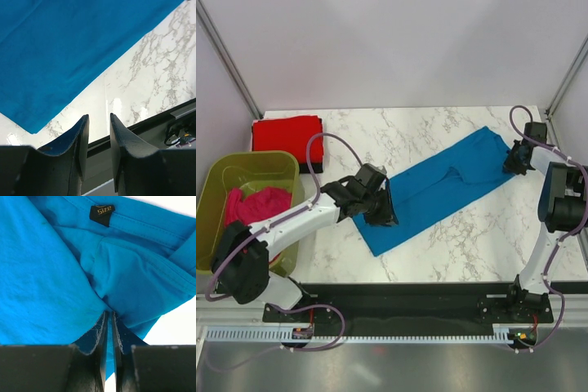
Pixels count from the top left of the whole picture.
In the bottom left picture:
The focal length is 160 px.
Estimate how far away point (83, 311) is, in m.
0.152
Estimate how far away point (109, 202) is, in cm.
12.4
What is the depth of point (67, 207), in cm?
13.4
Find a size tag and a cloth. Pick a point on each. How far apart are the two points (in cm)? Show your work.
Size tag: pixel (102, 211), depth ≈ 12.3 cm
Cloth: pixel (43, 277), depth ≈ 15.6 cm
Gap across the image ≈ 7.7 cm
Depth gap = 15.6 − 12.3 = 3.3 cm
Distance = √(gap across the image² + depth gap²) = √(7.7² + 3.3²) = 8.4 cm
